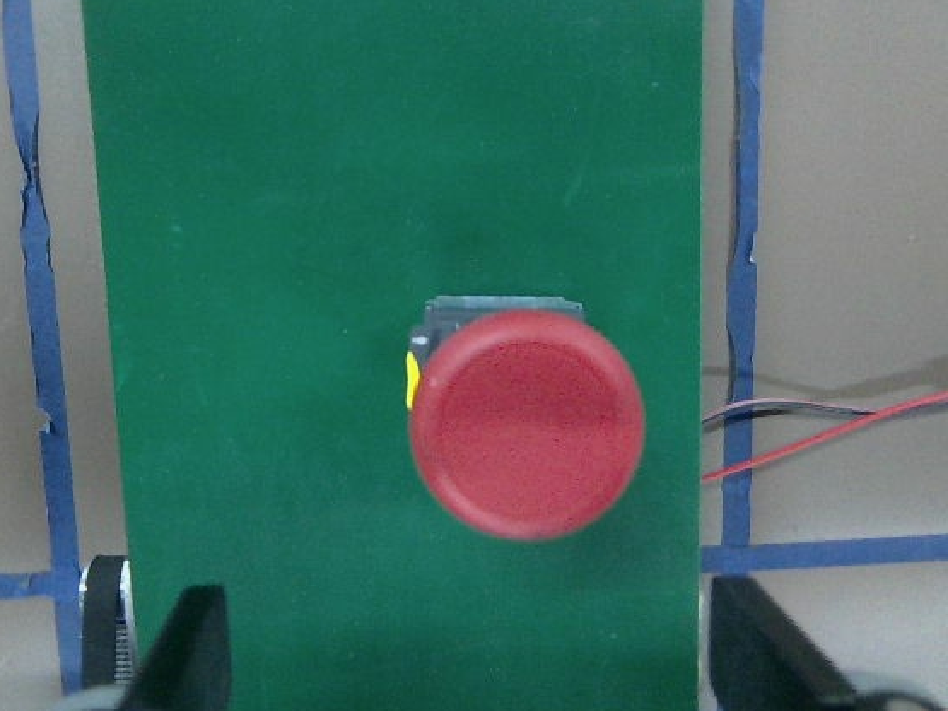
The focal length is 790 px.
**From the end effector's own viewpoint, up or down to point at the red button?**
I'd say up.

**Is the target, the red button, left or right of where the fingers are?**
Easy: right.

